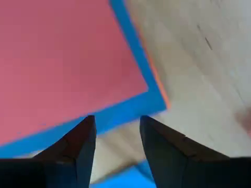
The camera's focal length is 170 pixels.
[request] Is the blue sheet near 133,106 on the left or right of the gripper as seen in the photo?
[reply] My answer: right.
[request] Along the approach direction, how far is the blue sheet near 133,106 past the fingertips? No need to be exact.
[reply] 3 centimetres ahead.
